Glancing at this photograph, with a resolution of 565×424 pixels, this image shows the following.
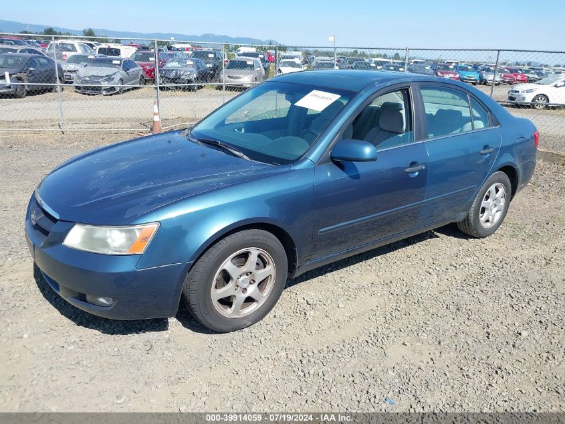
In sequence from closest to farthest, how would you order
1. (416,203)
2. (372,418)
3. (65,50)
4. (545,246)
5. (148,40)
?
(372,418), (416,203), (545,246), (148,40), (65,50)

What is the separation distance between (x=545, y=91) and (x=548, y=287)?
16.0 metres

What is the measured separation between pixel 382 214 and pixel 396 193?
211 millimetres

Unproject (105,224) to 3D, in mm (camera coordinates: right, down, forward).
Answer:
(-1047, 75, 2844)

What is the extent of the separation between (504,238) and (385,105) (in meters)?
2.28

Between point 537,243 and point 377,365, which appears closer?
point 377,365

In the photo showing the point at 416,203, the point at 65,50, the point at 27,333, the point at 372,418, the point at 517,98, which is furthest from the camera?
the point at 65,50

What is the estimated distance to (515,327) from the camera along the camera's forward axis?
3.55 m

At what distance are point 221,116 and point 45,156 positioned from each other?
478 centimetres

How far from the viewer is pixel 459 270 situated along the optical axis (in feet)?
14.5

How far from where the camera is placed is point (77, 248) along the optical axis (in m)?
2.88

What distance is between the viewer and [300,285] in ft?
13.3

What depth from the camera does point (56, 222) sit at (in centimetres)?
303

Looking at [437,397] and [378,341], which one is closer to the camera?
[437,397]

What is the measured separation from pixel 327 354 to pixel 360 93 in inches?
79.5

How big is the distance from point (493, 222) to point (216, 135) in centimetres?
309

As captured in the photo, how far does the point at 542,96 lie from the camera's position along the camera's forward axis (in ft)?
57.8

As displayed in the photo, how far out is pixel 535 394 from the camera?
2889mm

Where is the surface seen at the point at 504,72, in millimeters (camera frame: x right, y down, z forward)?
(9570, -6024, 20750)

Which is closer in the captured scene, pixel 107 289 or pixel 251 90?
pixel 107 289

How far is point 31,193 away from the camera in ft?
19.3

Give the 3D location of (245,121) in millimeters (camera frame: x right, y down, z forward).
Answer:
(-328, -804, 4289)

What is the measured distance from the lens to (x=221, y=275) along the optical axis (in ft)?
10.5
